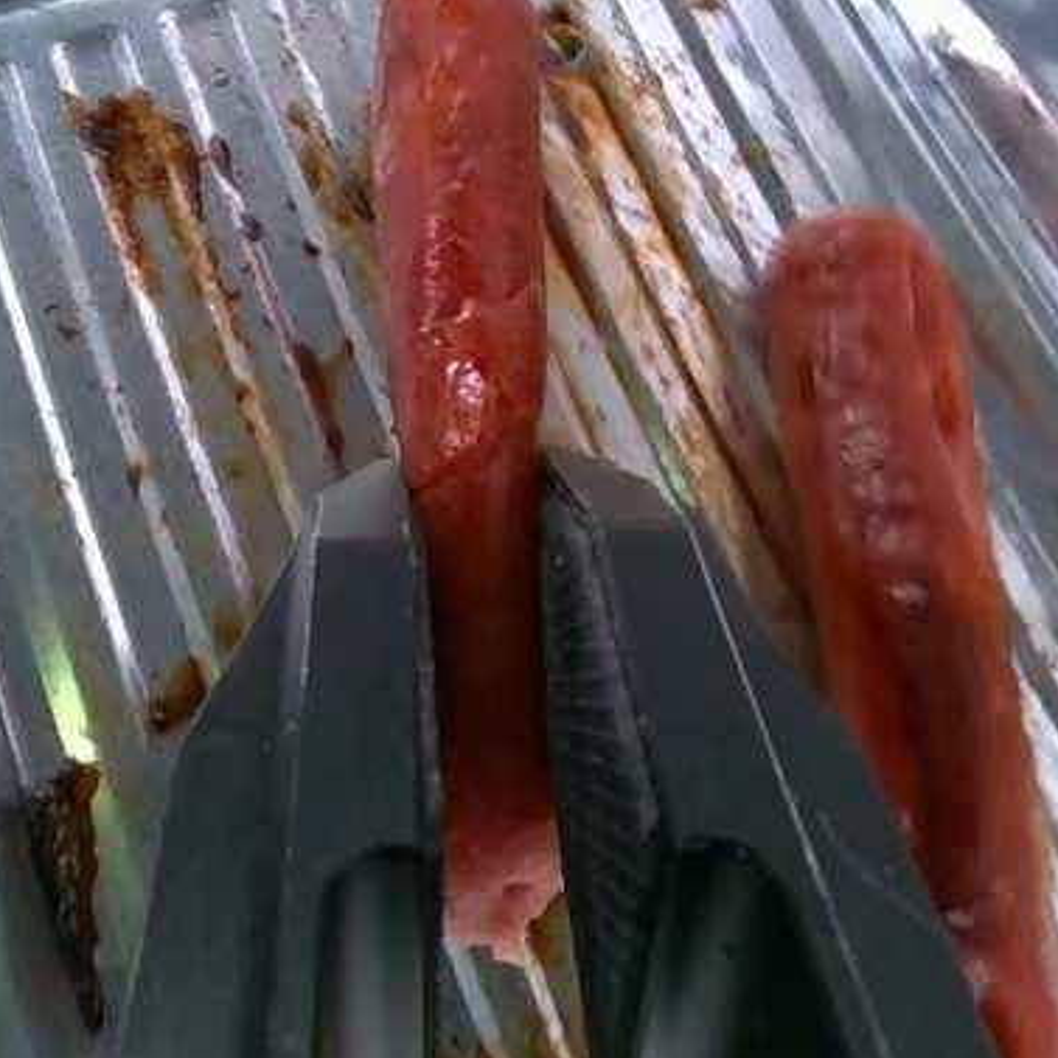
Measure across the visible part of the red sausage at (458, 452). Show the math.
True size ≈ 1.2 cm
Opposite edges: (400, 454), (537, 450)
Size in the image = √((537 − 400)² + (454 − 450)²) = 137 px
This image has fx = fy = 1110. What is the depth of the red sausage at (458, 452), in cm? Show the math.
Distance from the camera = focal length × true size ÷ size in the image = 1110 × 1.2 ÷ 137 = 9.7 cm
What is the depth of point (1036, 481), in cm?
12.1
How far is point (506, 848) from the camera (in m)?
0.087
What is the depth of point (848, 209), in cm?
12.0
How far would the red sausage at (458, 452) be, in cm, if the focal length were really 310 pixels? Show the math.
Distance from the camera = focal length × true size ÷ size in the image = 310 × 1.2 ÷ 137 = 2.7 cm
